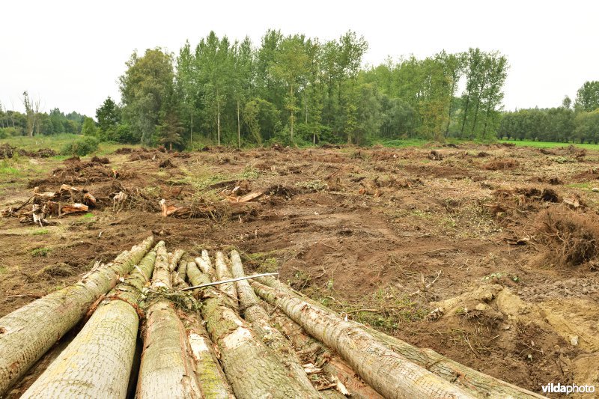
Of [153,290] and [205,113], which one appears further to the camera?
[205,113]

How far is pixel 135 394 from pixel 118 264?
9.71 ft

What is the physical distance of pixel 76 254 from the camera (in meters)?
6.52

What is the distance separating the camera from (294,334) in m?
3.52

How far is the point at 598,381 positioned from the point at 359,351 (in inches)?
77.9

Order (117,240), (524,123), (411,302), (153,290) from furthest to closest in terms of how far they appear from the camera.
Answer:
1. (524,123)
2. (117,240)
3. (411,302)
4. (153,290)

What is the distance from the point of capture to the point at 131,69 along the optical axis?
35.6 meters

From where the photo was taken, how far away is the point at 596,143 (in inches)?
2104

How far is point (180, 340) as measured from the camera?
260 cm

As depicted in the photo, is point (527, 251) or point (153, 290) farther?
point (527, 251)

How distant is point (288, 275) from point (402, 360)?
11.8ft

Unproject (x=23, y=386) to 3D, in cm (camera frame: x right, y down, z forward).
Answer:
(-203, 138, 230)

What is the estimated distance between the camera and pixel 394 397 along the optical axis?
225 cm

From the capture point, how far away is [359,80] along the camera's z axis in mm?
42594

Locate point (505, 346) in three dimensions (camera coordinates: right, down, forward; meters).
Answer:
(2.22, 1.58, 3.36)

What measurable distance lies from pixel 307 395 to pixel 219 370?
74 cm

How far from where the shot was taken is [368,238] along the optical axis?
23.6 feet

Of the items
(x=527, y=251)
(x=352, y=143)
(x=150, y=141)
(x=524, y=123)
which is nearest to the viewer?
(x=527, y=251)

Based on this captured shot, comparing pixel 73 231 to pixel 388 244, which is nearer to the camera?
pixel 388 244

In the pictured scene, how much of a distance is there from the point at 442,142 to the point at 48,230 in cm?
4291

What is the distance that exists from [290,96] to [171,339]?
36.6m

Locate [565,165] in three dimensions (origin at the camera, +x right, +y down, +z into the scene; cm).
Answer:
(1456, -184, 1708)

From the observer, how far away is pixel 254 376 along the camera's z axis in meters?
2.32
